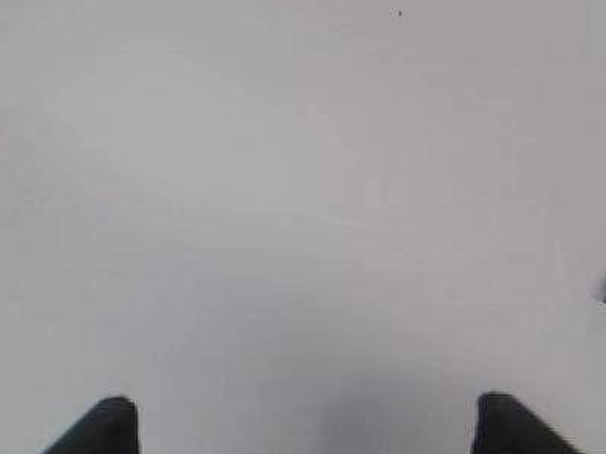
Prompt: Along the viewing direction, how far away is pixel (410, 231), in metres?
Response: Estimated at 0.350 m.

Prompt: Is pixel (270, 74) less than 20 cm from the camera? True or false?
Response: false

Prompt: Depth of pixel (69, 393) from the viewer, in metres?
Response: It's 0.344 m away.

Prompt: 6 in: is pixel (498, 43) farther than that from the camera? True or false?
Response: true

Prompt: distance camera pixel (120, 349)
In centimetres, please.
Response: Pixel (120, 349) sits about 34.5 cm away.

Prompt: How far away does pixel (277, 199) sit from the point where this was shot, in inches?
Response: Around 13.7 in.

